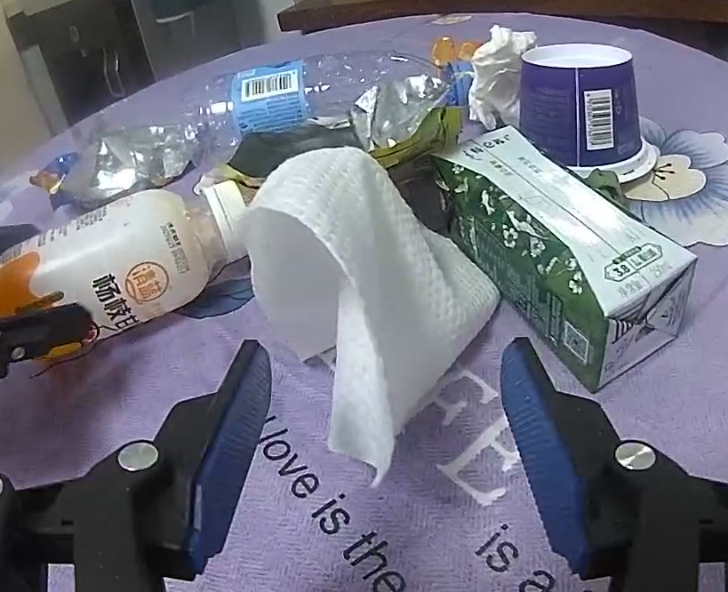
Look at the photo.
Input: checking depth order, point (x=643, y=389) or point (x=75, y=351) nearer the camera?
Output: point (x=643, y=389)
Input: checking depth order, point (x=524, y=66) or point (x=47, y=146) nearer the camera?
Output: point (x=524, y=66)
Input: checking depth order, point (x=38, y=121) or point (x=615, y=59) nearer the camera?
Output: point (x=615, y=59)
